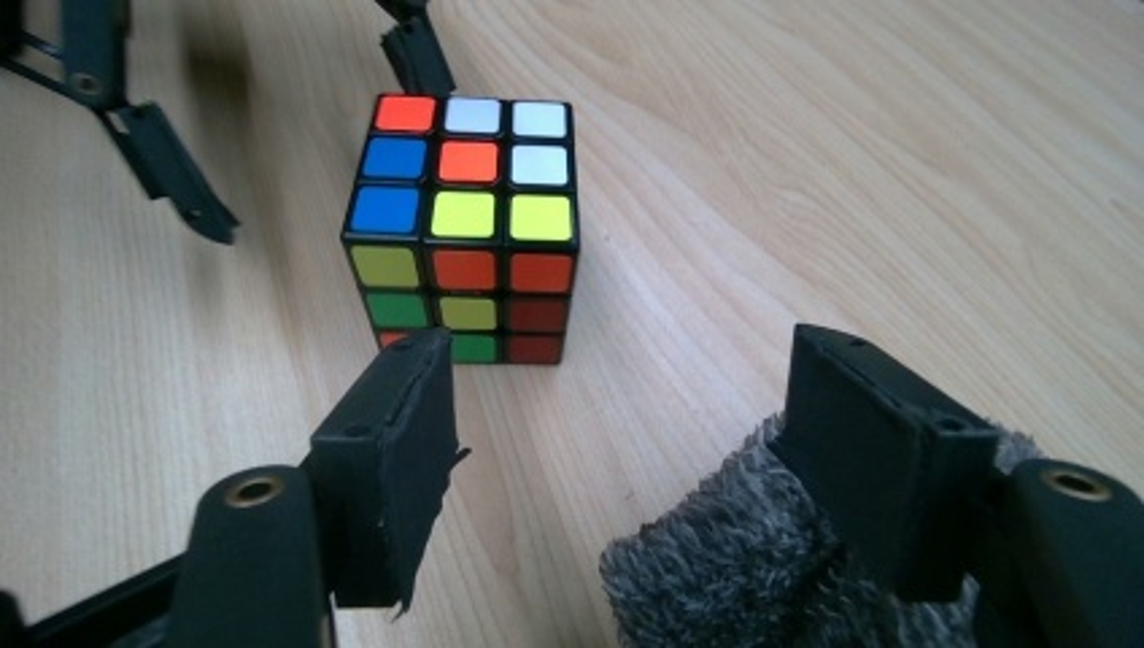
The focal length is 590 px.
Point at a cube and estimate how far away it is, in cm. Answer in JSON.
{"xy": [465, 230], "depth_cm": 14.0}
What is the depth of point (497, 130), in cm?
15.8
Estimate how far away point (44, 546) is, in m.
0.15
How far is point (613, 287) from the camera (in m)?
0.20
